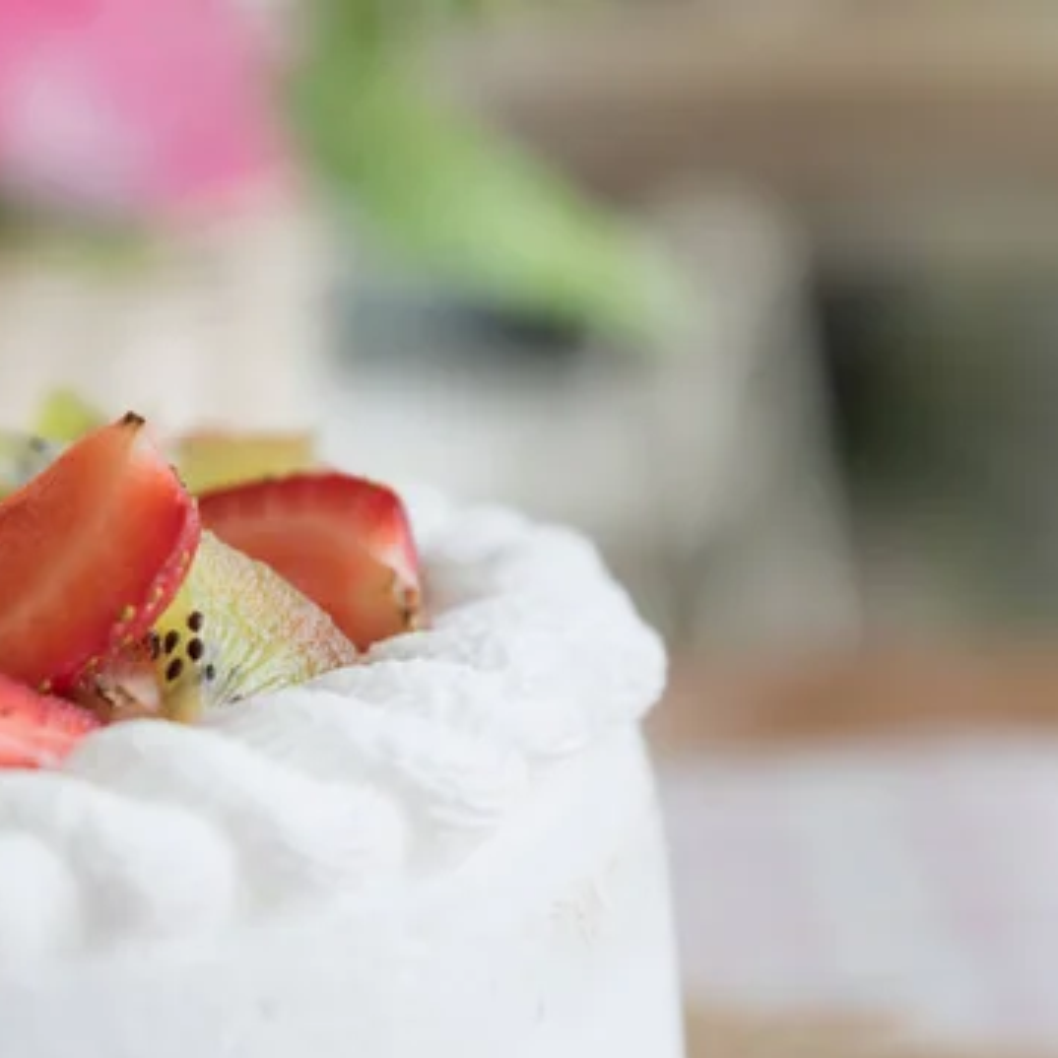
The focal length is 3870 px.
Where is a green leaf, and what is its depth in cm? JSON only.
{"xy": [471, 196], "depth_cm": 59.5}
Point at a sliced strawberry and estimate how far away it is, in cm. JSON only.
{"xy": [25, 571], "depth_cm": 30.8}
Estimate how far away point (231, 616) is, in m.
0.319
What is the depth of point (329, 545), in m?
0.340
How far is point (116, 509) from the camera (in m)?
0.308
